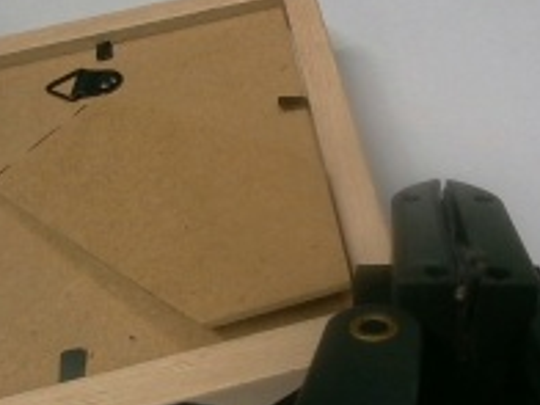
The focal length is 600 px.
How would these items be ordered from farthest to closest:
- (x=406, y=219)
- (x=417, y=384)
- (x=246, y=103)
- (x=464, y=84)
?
(x=464, y=84)
(x=246, y=103)
(x=406, y=219)
(x=417, y=384)

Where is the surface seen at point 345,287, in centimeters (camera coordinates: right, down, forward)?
(1.4, 1.5, 10.7)

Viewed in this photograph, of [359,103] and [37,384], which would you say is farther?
[359,103]

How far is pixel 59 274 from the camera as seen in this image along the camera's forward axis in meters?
0.132

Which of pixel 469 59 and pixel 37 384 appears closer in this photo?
pixel 37 384

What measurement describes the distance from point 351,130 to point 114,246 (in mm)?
56

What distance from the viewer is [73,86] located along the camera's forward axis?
17.0 cm

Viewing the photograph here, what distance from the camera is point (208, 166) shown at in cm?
14.1

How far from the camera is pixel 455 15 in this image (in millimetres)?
198

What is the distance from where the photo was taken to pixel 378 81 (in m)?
0.186

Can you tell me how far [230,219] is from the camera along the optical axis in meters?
0.129

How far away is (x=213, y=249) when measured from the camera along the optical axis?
4.94 inches

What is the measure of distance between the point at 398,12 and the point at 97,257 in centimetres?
13.3

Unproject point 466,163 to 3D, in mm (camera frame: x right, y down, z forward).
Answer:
(54, -11, 159)

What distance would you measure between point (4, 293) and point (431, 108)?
0.388 feet

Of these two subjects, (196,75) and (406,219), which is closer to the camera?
(406,219)

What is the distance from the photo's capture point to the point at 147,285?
124mm

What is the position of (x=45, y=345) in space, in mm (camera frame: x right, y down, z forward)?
(-41, 27, 121)

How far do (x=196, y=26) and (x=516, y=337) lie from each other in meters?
0.136

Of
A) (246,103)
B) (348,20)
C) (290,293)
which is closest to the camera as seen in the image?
(290,293)

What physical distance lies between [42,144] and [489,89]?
12.3cm

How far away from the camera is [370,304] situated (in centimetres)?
7.8

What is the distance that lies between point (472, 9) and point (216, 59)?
9.3 centimetres
